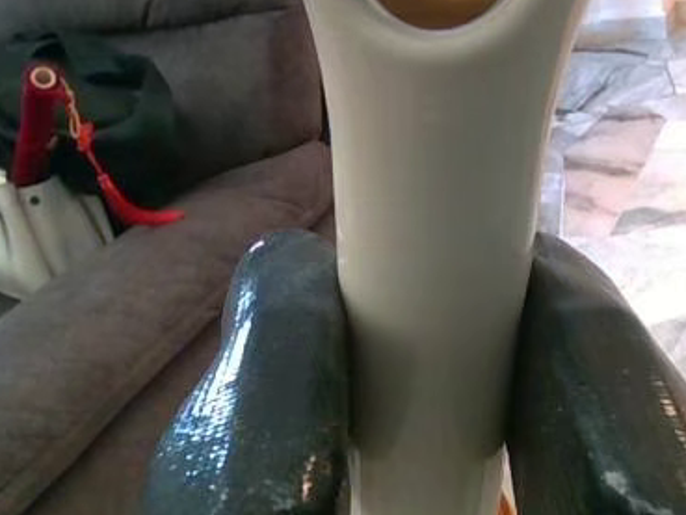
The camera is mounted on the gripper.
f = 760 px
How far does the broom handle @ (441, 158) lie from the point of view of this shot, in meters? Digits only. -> 0.066
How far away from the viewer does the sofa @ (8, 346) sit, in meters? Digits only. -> 0.728
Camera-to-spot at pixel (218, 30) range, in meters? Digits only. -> 0.913
